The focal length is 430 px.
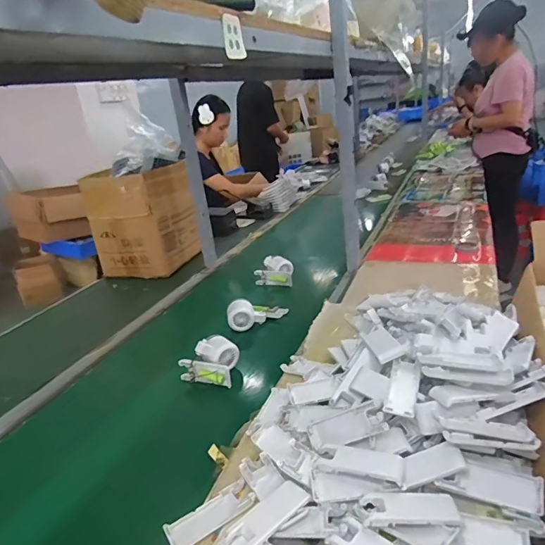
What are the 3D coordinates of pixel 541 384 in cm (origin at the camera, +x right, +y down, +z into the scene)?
(33.6, 14.0, 54.0)

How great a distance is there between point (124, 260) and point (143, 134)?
37.0 cm

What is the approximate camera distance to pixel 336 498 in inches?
19.54

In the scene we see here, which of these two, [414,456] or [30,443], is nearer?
[414,456]

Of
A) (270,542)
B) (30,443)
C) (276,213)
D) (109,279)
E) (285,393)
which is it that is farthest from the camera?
(276,213)

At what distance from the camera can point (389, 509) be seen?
46.1 centimetres

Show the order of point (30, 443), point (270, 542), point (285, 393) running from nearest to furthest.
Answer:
point (270, 542), point (285, 393), point (30, 443)

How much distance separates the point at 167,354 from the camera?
1.303 meters

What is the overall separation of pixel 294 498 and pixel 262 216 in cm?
135.7

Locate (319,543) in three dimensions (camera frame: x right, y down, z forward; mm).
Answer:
(50, 290, 465)

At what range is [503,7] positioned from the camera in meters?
1.797

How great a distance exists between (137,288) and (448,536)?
1.036 metres

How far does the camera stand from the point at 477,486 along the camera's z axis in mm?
484

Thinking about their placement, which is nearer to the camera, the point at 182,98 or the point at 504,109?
the point at 182,98

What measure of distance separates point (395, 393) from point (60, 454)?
0.894 metres

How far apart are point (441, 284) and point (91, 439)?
97.6cm

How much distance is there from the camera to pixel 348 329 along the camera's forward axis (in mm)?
845

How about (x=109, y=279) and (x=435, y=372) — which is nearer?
(x=435, y=372)

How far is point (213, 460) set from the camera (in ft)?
1.945

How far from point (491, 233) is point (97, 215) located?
1.136m

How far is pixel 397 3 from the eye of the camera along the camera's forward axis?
137.2 centimetres

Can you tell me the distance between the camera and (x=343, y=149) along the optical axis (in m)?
1.049

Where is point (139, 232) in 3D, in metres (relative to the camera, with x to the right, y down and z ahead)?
(-0.372, -0.113, 1.213)
